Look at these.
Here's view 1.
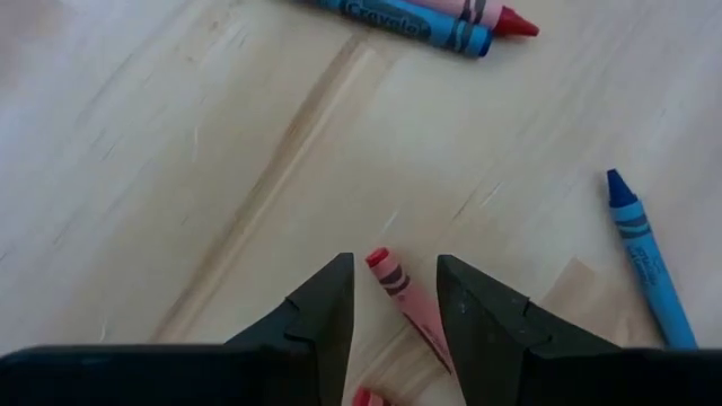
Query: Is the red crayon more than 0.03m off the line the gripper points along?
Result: No.
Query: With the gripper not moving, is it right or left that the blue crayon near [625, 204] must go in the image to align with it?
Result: Left.
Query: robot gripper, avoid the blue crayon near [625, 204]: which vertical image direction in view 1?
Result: Down.
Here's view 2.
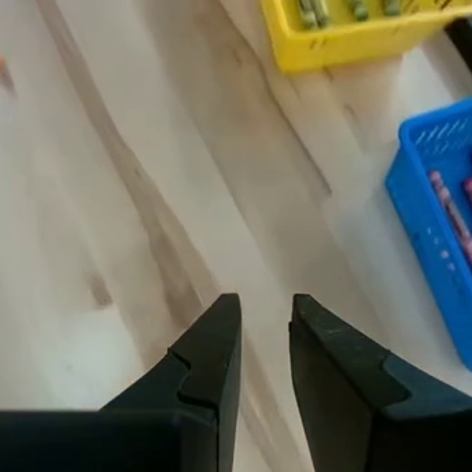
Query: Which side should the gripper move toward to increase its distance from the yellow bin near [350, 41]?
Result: Left.
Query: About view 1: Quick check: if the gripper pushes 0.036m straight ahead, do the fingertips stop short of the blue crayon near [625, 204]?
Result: No.
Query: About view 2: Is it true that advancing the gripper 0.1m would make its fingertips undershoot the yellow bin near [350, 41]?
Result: Yes.
